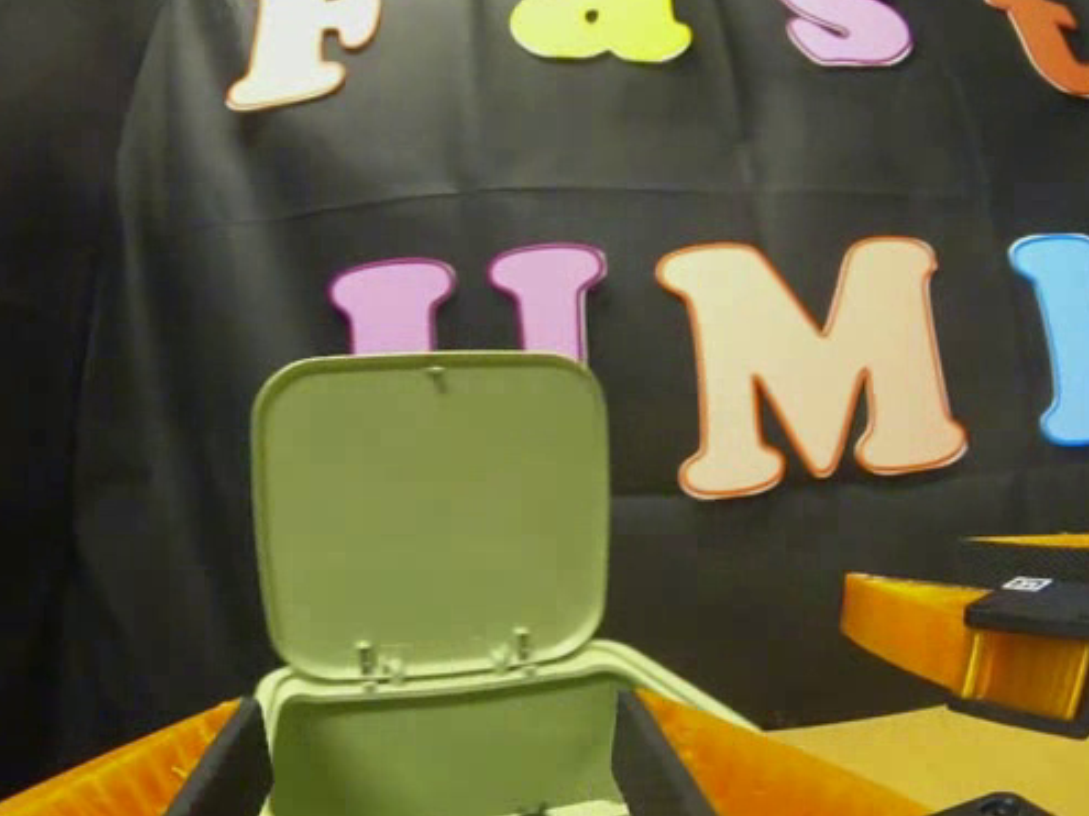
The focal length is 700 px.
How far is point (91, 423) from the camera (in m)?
0.81
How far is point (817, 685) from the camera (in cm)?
65.9
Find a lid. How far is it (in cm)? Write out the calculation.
Position in the image: (425, 449)
Endpoints: (256, 521), (608, 509)
Size in the image = sqrt((608 - 256)^2 + (521 - 509)^2) = 352 px
True size ≈ 19.3 cm
Depth = focal length * true size / size in the image = 700 * 19.3 / 352 = 38.4 cm
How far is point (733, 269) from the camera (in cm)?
71.3
